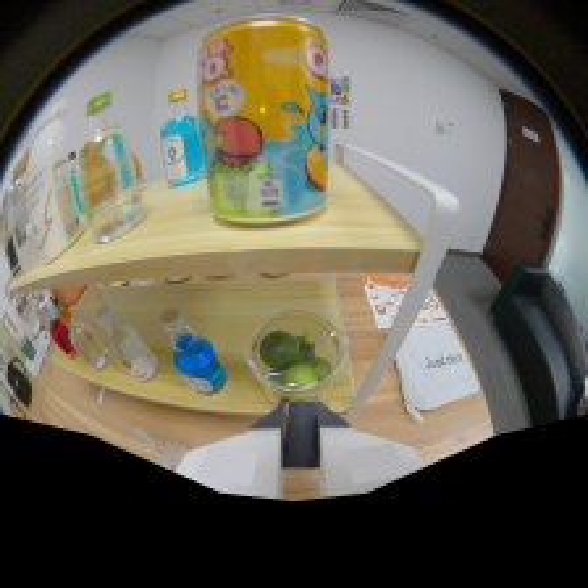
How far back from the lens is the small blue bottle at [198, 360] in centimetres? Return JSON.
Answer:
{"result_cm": 17.3}
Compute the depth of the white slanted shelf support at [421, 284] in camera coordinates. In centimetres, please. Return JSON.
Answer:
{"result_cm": 8.3}
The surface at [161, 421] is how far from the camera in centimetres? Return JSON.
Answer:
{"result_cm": 30.8}
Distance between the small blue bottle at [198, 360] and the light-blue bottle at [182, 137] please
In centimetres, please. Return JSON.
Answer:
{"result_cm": 18.8}
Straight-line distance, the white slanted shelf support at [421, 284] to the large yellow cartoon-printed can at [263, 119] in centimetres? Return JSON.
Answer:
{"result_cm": 8.5}
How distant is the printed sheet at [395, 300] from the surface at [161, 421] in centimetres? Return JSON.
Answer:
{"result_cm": 57.2}
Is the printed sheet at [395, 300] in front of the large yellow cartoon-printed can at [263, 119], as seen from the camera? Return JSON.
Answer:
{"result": false}
